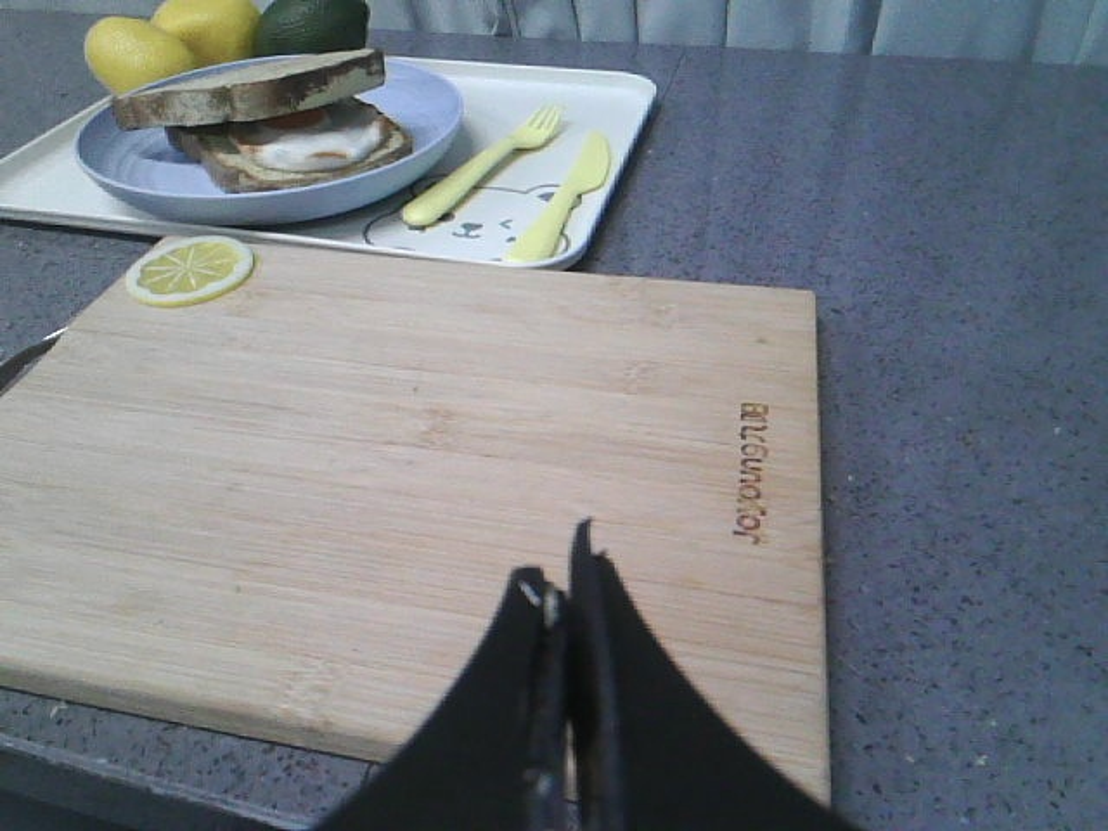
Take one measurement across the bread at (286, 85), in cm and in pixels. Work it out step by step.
Real size ≈ 16.2 cm
Edge pixels: (115, 114), (383, 69)
Size in pixels = √((383 − 115)² + (114 − 69)²) = 272 px
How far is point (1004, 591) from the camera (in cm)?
28.0
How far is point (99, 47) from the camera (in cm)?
57.3
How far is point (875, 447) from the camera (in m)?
0.333
